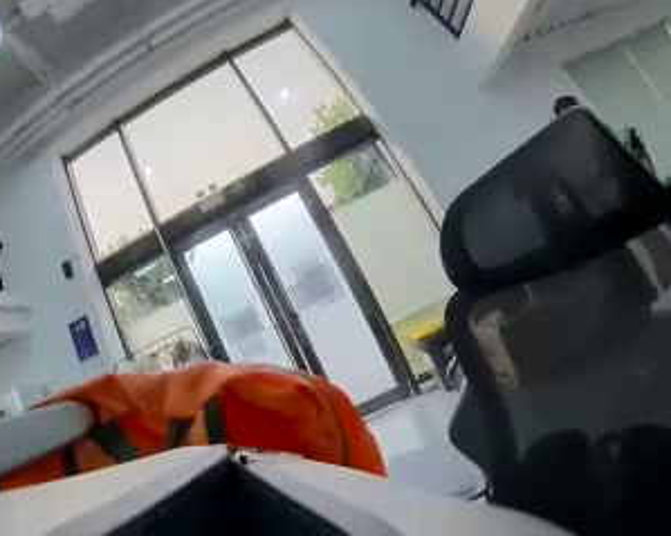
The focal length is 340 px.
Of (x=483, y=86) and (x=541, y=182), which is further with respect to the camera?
(x=483, y=86)

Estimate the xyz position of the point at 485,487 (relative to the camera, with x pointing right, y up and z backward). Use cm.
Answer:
(44.9, -59.1, -86.2)

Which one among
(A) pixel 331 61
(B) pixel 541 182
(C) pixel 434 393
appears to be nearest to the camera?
(B) pixel 541 182

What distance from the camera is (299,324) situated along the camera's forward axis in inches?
127.05

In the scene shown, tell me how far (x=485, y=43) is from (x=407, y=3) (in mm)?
1237

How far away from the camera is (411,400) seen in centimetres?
309.0

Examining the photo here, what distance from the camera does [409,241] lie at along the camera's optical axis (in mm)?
3386

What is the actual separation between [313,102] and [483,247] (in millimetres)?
3539

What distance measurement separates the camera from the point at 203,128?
11.542 ft

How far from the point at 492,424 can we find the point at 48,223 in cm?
443.7

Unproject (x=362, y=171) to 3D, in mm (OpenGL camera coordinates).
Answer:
(294, 975, -3493)

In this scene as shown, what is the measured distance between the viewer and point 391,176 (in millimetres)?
3482

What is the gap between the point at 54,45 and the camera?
2.833 m

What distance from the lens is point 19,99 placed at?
298.0 centimetres

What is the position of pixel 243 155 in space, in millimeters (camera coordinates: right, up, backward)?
(-941, 1221, -3464)

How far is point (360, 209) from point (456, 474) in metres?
2.716

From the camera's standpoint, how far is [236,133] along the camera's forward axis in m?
3.512

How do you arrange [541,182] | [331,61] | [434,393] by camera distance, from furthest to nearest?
[331,61] → [434,393] → [541,182]

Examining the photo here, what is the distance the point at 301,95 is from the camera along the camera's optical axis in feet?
11.851

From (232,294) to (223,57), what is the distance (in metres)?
2.925

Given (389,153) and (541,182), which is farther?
(389,153)

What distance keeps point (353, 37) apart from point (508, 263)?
3.738 metres
